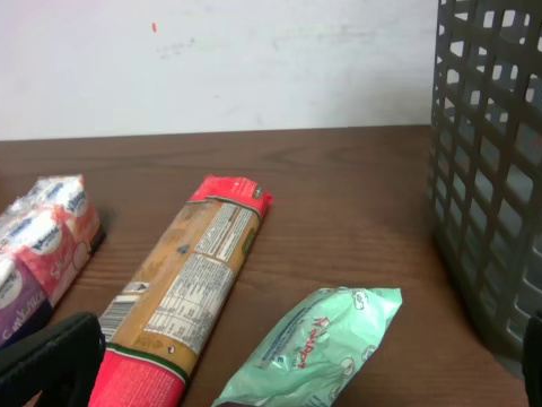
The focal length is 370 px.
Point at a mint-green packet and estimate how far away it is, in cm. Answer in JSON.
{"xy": [318, 345], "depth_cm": 22.4}
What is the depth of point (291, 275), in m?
0.339
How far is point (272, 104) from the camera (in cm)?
59.0
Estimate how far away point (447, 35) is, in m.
0.252
